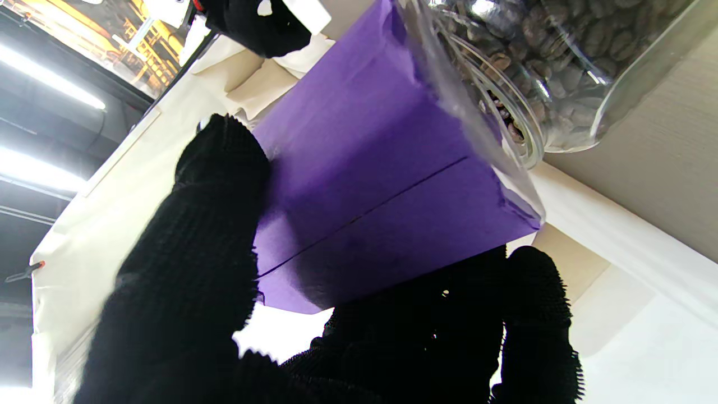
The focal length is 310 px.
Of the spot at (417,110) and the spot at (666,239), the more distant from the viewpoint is the spot at (666,239).
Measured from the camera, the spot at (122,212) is 860 millimetres away.
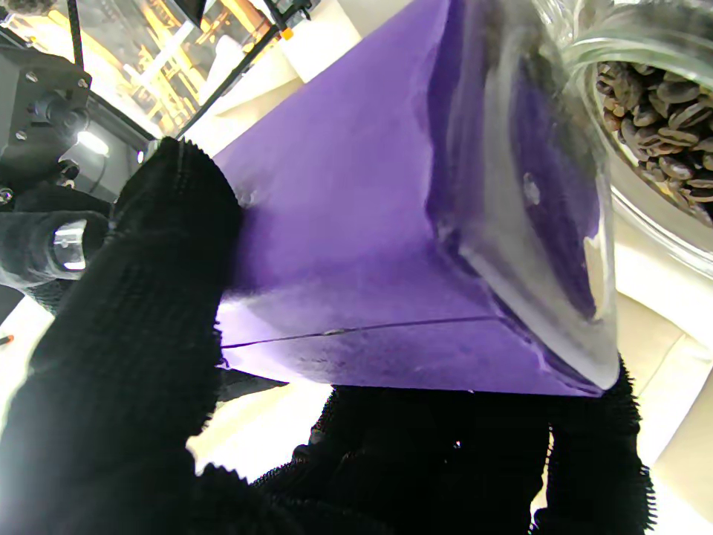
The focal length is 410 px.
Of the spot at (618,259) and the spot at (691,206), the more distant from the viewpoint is the spot at (618,259).
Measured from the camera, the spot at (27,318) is 947 millimetres away.
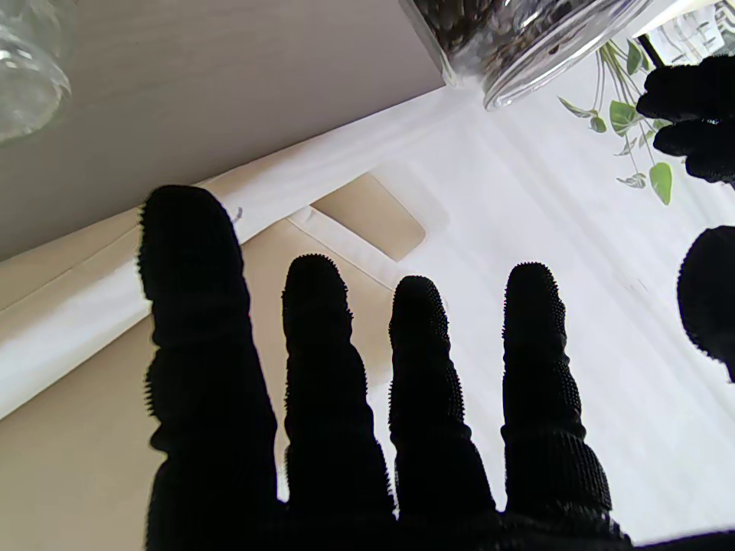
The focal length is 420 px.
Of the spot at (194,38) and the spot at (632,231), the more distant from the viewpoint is the spot at (632,231).
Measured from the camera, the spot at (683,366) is 610 millimetres away.
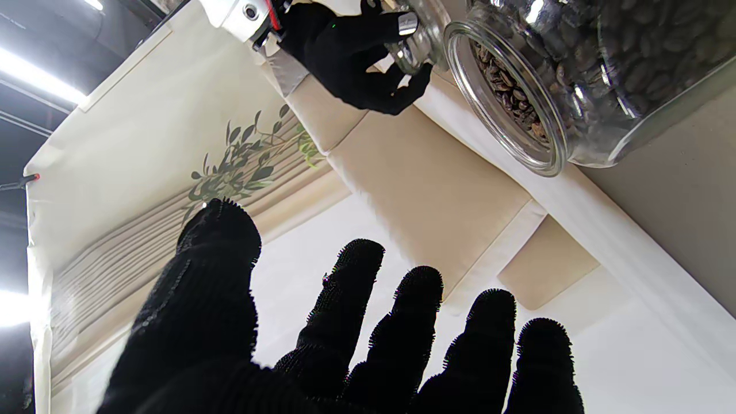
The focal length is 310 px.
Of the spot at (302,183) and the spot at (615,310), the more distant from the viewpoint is the spot at (302,183).
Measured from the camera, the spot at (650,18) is 107 millimetres away.
